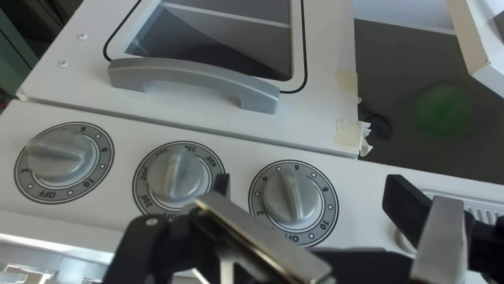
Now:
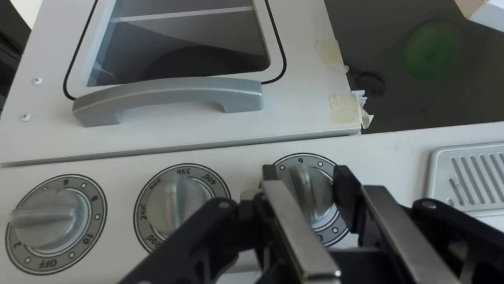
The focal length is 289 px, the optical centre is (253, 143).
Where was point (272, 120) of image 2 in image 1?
[281, 125]
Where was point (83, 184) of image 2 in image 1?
[98, 135]
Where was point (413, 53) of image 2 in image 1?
[424, 107]
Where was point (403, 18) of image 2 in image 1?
[423, 73]
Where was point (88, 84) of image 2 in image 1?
[126, 51]
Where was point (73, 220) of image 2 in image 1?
[80, 162]
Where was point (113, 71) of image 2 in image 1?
[148, 50]
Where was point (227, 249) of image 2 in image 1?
on the gripper
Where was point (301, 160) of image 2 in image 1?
[297, 167]
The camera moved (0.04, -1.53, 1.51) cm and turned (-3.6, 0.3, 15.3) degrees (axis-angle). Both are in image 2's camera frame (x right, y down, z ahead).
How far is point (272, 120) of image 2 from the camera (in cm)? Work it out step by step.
In image 1: (281, 125)
Lens distortion: small
With the camera's turn undone = (281, 125) rotated by (3.6, -0.3, -15.3) degrees = (271, 100)
Shift in y = 100 − 120 = -20 px
Pixels from centre = 100 − 143 = -43 px
Depth = (focal length × move down − pixels from centre × move ahead) ÷ shift = (289 × (-1.53) − (-43) × 1.51) ÷ (-20) = (-442.17 − (-64.93)) ÷ (-20) = -377.24 ÷ (-20) = 18.9 cm
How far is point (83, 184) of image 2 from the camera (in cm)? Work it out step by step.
In image 1: (98, 135)
Lens distortion: small
With the camera's turn undone = (98, 135) rotated by (3.6, -0.3, -15.3) degrees = (97, 158)
Shift in y = 158 − 184 = -26 px
Pixels from centre = 158 − 143 = 15 px
Depth = (focal length × move down − pixels from centre × move ahead) ÷ shift = (289 × (-1.53) − 15 × 1.51) ÷ (-26) = (-442.17 − 22.65) ÷ (-26) = -464.82 ÷ (-26) = 17.9 cm
